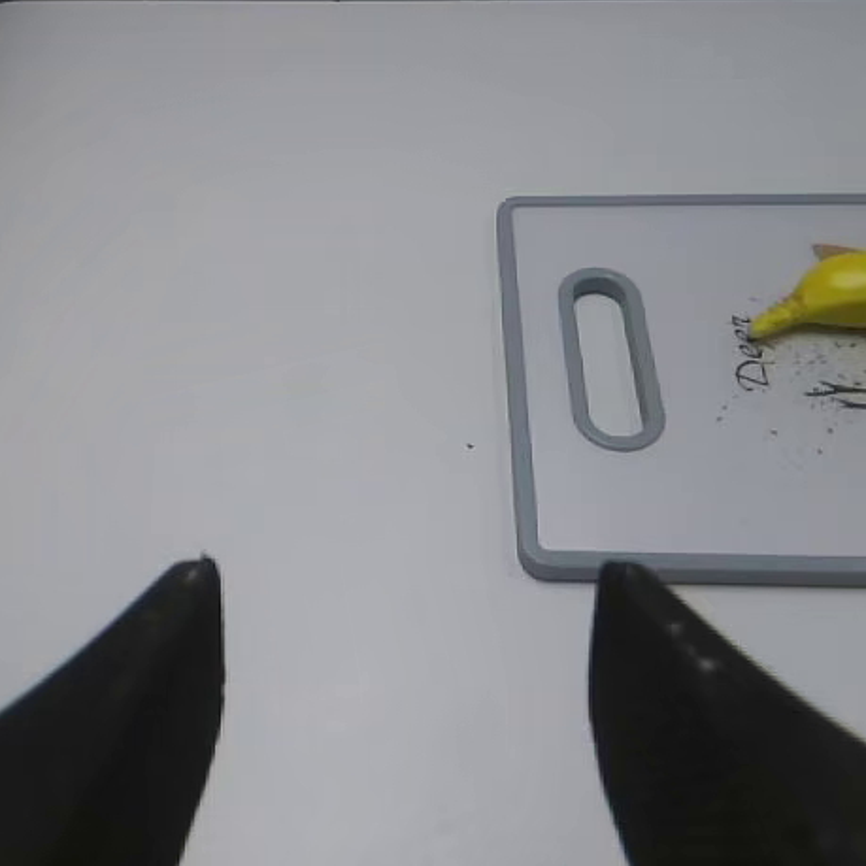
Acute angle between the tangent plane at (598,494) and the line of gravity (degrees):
89 deg
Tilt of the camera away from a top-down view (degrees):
36 deg
